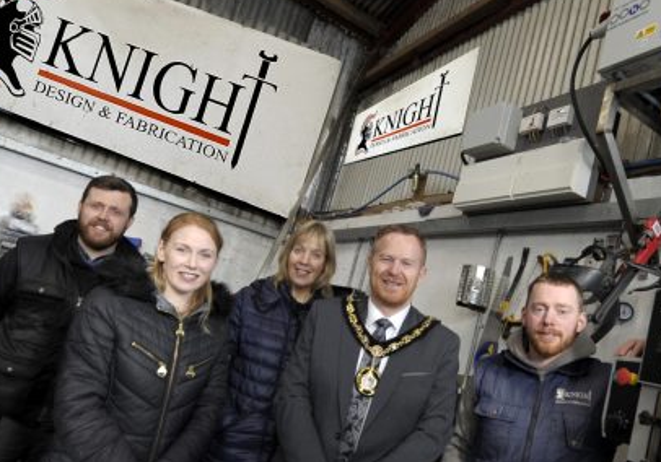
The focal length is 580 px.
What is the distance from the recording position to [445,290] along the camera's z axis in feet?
10.9

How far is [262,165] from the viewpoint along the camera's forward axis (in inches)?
199

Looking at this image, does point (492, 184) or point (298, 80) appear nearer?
point (492, 184)

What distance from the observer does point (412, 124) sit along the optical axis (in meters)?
4.48

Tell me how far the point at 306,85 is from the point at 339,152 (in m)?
0.69

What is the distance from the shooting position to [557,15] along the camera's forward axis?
3.38 m

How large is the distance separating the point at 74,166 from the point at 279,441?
152 inches

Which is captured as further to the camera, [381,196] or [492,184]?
[381,196]

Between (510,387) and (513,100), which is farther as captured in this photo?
(513,100)

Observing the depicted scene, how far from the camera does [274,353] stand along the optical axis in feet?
5.49

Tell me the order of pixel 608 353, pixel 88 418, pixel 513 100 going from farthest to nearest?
pixel 513 100, pixel 608 353, pixel 88 418

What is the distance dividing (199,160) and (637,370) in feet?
13.5

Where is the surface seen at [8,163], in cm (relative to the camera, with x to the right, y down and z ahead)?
(-244, -51, 460)

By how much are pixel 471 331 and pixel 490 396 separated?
1476mm

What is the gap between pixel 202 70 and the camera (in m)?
4.96

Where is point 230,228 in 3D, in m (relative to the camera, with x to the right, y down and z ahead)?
(-0.87, -0.02, 5.14)

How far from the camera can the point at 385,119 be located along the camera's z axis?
16.1ft

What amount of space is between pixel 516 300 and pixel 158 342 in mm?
1858

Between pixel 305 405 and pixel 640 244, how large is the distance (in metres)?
1.36

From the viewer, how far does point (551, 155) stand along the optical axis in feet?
8.41

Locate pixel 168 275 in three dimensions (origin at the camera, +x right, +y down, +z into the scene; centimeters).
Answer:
(-41, 11, 148)

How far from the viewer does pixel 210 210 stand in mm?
5040

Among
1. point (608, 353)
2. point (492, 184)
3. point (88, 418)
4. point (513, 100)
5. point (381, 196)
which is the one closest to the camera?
point (88, 418)
